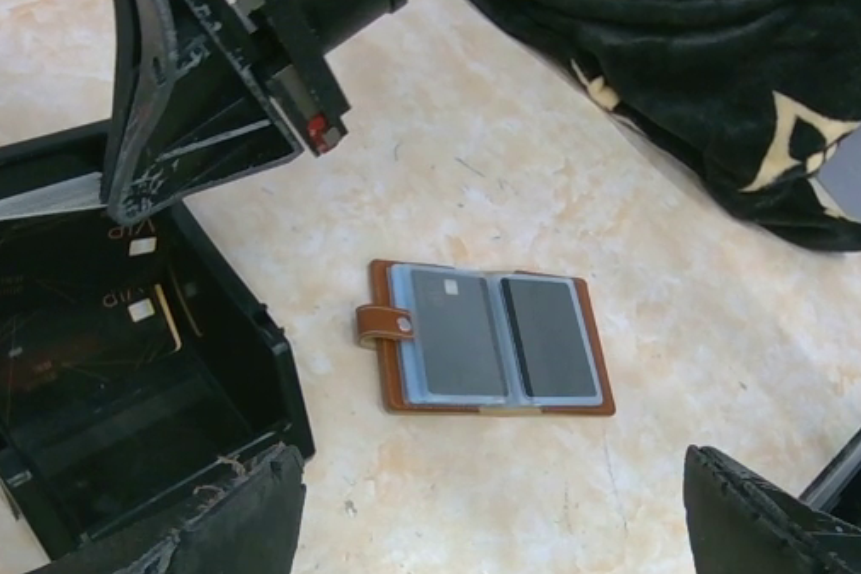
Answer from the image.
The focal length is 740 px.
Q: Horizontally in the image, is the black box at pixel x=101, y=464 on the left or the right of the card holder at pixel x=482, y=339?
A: left
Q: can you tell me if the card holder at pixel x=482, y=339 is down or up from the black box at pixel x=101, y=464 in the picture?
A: up
